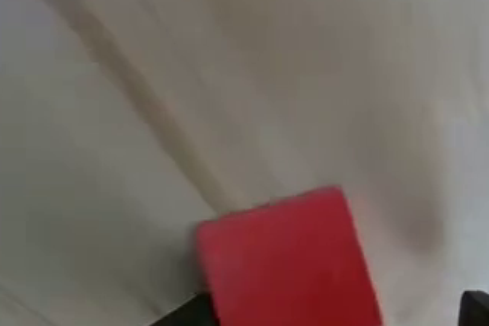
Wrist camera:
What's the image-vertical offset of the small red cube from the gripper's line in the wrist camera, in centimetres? up 1.2
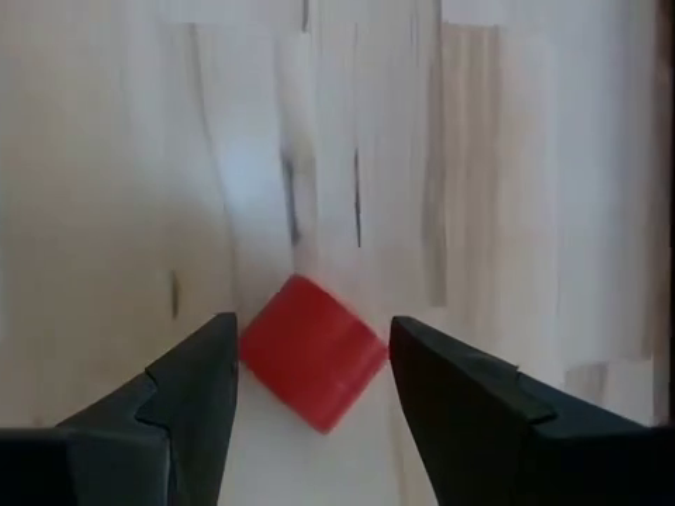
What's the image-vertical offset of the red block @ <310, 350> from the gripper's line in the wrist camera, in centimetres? down 1.1
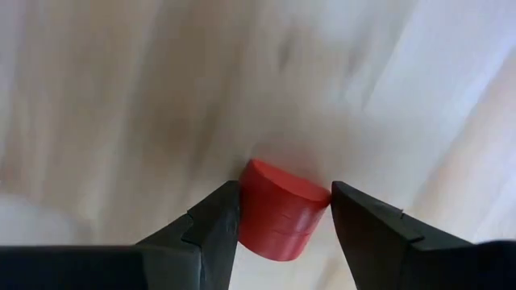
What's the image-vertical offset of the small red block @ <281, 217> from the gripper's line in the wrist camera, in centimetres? down 0.3
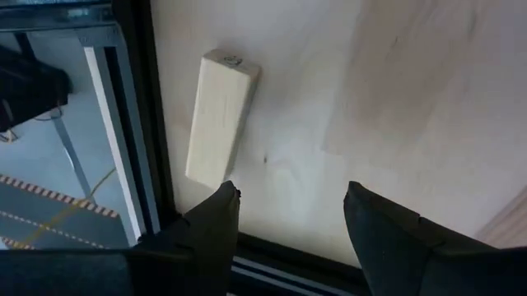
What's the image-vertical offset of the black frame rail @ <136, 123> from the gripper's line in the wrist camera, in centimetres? up 2.0
